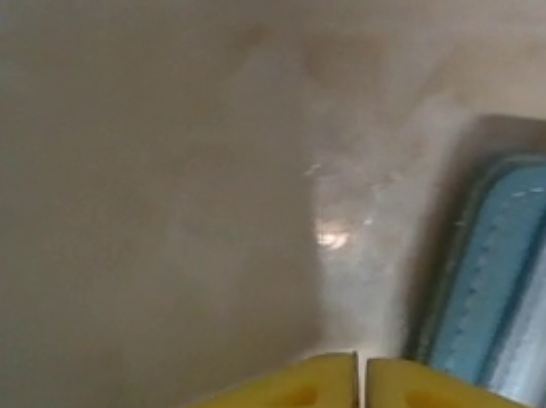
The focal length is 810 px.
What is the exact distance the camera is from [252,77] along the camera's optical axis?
8.0cm

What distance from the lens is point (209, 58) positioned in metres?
0.078

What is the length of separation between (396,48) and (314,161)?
15 mm

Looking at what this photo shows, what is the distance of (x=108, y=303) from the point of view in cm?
8.8

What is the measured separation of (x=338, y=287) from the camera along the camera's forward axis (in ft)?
0.323

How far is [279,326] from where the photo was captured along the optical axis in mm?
98

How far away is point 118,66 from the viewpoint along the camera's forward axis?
2.96 inches

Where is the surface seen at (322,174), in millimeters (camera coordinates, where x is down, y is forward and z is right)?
(-3, 89, 6)

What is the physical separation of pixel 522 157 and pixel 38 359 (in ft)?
0.195

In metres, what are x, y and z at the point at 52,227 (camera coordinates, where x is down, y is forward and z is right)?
(0.002, 0.081, -0.021)

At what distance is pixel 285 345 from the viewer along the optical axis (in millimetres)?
100

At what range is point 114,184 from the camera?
0.081 metres

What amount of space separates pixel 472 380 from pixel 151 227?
0.155ft

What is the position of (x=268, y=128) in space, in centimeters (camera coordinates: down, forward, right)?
(-0.8, 8.4, 0.0)

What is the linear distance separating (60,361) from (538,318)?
0.055 meters

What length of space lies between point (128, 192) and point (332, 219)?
0.078 feet

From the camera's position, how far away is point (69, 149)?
7.8 centimetres
